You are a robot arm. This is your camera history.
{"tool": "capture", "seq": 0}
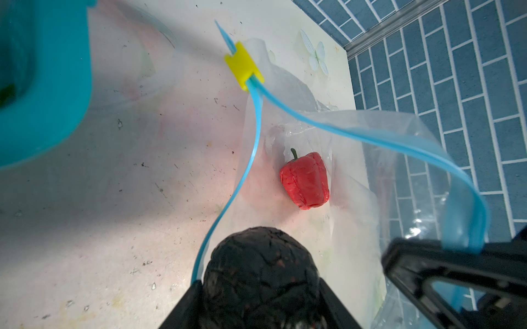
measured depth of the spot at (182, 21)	8 inches
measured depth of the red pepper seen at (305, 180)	10 inches
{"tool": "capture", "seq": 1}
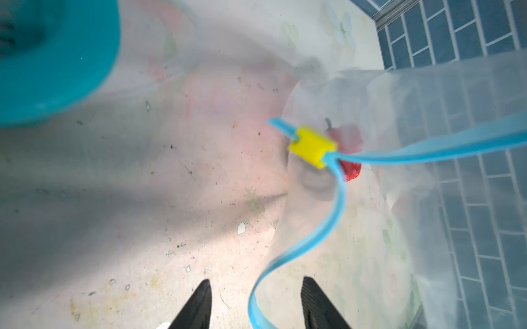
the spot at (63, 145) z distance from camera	5 inches
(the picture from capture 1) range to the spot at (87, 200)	5 inches
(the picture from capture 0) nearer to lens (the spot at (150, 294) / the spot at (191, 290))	The spot at (191, 290)
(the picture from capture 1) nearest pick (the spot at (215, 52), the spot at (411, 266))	The spot at (215, 52)
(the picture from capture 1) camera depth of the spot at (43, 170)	5 inches
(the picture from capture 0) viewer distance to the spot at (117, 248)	6 inches
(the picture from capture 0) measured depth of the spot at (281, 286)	3 inches
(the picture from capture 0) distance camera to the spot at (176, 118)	8 inches
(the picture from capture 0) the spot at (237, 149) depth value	10 inches
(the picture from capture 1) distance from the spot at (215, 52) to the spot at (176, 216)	7 inches
